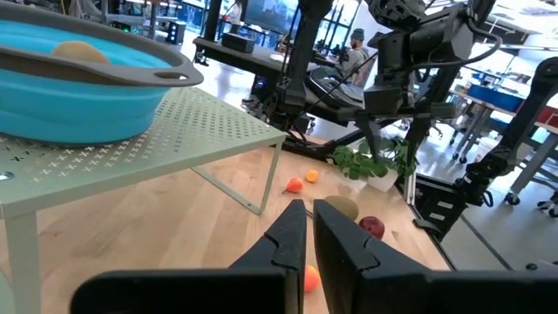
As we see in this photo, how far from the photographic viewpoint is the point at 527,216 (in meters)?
3.204

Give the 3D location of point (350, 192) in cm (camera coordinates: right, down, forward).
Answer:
(16.0, 7.5, 65.4)

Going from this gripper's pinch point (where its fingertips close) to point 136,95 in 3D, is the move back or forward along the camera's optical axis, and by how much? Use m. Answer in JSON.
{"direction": "forward", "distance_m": 0.111}

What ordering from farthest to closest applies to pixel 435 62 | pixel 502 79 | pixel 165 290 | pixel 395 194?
pixel 502 79
pixel 395 194
pixel 435 62
pixel 165 290

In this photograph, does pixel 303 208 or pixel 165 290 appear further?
pixel 303 208

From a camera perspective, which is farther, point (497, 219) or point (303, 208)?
point (497, 219)

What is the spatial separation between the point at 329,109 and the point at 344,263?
1072 mm

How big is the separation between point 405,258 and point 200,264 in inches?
13.37

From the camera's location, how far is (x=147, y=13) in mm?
4946

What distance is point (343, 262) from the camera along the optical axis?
6.9cm

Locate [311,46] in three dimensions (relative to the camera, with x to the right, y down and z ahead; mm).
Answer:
(73, -272, 677)

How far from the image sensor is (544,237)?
2.803m

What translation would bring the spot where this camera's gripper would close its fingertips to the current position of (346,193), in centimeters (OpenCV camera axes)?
(14.0, 5.8, 54.0)

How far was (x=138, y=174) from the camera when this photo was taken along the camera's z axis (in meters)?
0.234

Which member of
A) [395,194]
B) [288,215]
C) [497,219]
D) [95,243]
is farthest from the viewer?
[497,219]

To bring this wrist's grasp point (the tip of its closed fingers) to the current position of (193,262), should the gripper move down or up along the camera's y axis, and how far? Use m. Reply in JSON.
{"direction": "down", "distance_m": 0.111}

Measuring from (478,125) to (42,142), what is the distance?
14.636ft

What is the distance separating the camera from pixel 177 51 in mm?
311

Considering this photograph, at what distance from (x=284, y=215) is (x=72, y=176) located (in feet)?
0.627

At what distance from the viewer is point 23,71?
17.0 cm

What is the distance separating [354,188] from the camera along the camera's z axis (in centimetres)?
68.1

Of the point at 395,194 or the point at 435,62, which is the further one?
the point at 395,194

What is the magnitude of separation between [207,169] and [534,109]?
0.784 meters

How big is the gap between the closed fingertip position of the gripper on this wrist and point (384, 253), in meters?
0.047

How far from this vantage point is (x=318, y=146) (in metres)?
0.771

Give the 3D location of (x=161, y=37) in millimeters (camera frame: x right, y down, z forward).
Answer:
(-2254, -2316, 5281)

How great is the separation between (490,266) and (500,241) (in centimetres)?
56.3
